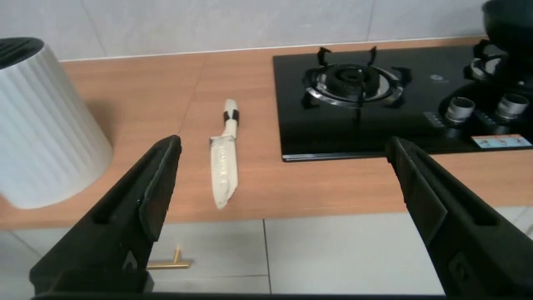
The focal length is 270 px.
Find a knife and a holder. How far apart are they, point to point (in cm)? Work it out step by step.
Knife: pixel (224, 154), depth ~ 43.4 cm
Holder: pixel (42, 125), depth ~ 35.3 cm
Gap in the image plane ~ 23.1 cm
Depth gap = 43.4 - 35.3 = 8.1 cm
Straight-line distance = sqrt(gap in the image plane**2 + depth gap**2) = sqrt(23.1**2 + 8.1**2) = 24.5 cm
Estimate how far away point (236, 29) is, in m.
0.810
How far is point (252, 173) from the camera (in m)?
0.421
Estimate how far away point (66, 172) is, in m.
0.398
